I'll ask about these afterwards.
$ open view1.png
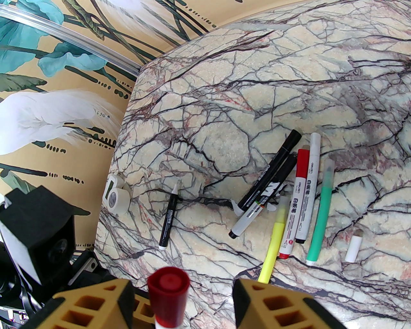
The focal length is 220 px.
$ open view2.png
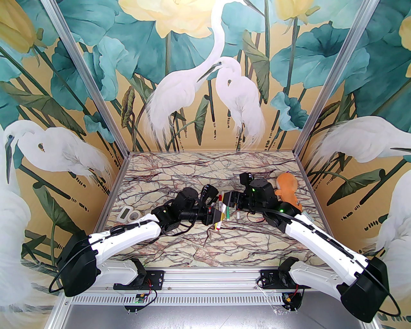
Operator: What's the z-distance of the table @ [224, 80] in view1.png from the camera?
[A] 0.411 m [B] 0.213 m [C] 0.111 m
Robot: A
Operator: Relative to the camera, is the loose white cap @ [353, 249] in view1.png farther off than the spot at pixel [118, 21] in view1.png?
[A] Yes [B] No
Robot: B
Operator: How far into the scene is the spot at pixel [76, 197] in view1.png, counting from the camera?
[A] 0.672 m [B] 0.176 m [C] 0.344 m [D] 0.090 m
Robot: A
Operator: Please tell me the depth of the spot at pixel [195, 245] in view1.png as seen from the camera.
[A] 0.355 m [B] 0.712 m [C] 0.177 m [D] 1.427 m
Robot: A
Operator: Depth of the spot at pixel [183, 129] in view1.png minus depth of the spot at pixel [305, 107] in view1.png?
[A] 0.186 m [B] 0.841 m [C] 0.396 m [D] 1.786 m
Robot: A
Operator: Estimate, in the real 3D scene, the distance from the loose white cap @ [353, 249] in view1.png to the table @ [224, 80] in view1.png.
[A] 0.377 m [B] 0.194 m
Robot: A
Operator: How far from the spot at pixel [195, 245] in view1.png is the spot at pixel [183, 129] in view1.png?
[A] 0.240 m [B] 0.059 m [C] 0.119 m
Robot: A
